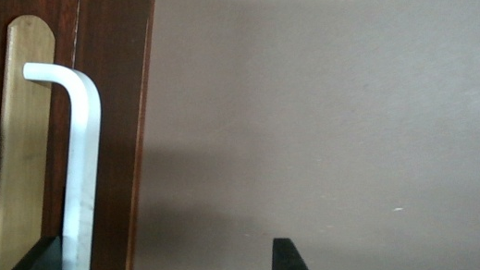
Query: How far to the left or right of where the gripper is pointing is the brass plate seen at [21, 164]?
a: 5.7 cm to the left b: 5.7 cm to the right
Result: a
Query: how much left or right till im lined up with the handle seen at [80, 191]
a: 3.2 cm to the left b: 3.2 cm to the right
Result: a
Query: wrist camera: gripper needs up or down to point at the handle seen at [80, 191]?
a: down b: up
Result: b
